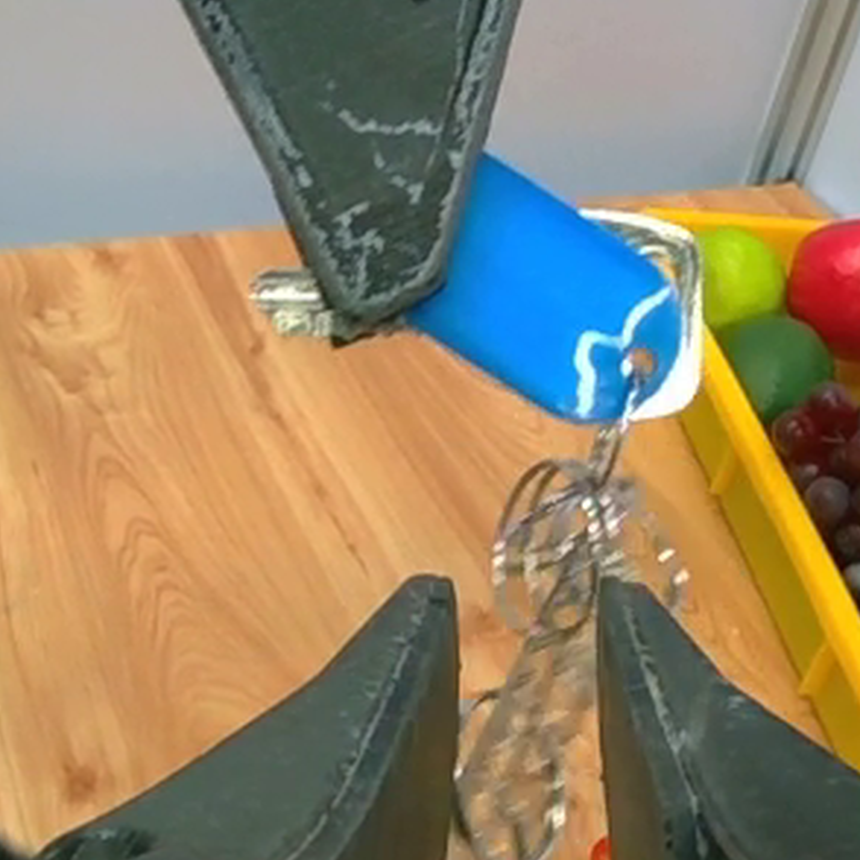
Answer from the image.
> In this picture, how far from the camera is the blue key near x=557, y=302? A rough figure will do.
15 cm
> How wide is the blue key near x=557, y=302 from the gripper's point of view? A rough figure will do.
3 cm
